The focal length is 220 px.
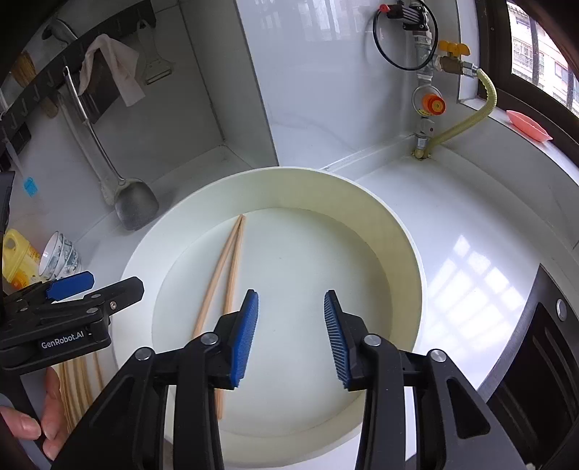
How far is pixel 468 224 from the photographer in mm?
244

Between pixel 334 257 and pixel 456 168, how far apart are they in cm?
31.1

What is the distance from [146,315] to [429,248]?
0.346 m

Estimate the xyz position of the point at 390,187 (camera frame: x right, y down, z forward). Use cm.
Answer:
(15.5, -9.2, 31.3)

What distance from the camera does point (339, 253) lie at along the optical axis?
0.755 ft

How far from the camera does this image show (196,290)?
0.758 feet

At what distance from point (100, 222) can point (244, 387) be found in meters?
0.488

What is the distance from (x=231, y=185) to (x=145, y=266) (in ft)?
0.475

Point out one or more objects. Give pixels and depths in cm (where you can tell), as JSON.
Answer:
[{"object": "dark stove", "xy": [536, 362]}, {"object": "basin", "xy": [398, 231], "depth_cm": 17.2}]

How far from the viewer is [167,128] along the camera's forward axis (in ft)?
1.175

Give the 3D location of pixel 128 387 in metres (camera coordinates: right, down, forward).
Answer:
(-0.056, 0.048, 0.049)

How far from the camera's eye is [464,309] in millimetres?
180

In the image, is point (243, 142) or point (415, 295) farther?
point (243, 142)

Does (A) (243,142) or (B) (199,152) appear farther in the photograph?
(B) (199,152)

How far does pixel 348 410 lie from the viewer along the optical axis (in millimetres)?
131

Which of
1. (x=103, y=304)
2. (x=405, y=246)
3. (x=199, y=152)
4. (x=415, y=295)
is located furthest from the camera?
(x=199, y=152)

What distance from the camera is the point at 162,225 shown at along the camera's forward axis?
0.237 meters

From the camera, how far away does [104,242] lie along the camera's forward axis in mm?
380
